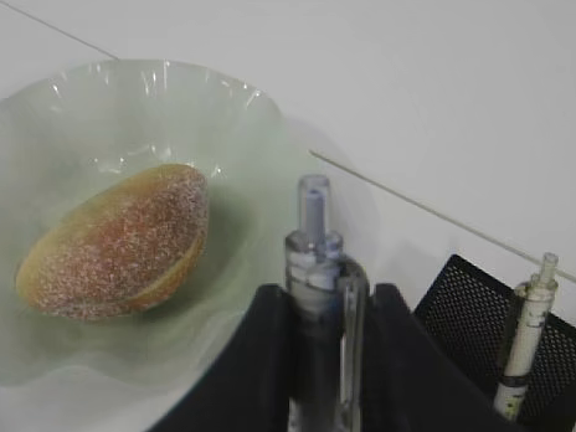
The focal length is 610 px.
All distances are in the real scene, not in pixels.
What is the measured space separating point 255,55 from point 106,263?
9.83 inches

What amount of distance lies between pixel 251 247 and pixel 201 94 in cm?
11.0

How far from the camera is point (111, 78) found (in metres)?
0.406

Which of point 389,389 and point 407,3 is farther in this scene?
point 407,3

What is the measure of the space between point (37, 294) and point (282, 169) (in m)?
0.151

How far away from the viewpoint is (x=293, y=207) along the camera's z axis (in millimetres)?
356

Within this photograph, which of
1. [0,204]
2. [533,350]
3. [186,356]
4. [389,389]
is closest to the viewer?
[389,389]

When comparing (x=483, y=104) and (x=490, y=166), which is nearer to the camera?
(x=490, y=166)

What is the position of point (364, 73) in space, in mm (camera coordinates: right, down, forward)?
(62, -117, 490)

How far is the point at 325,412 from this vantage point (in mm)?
118

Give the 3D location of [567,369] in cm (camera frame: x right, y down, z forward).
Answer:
(12.1, 6.6, 26.2)

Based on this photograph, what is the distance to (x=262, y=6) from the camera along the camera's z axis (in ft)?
1.760

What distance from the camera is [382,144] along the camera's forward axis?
447 millimetres

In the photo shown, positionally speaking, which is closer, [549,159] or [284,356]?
[284,356]

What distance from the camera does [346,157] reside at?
44.0 centimetres

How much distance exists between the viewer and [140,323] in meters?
0.359

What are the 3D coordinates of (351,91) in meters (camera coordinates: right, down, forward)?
(0.051, -0.100, 0.479)

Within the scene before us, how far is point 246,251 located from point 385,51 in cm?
22.9

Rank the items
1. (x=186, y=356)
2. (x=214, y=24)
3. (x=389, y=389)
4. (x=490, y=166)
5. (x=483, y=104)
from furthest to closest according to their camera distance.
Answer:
(x=214, y=24)
(x=483, y=104)
(x=490, y=166)
(x=186, y=356)
(x=389, y=389)

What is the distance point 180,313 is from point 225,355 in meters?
0.279

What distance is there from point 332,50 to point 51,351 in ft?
1.037

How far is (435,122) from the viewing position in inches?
18.12

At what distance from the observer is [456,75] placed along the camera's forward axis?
490 mm
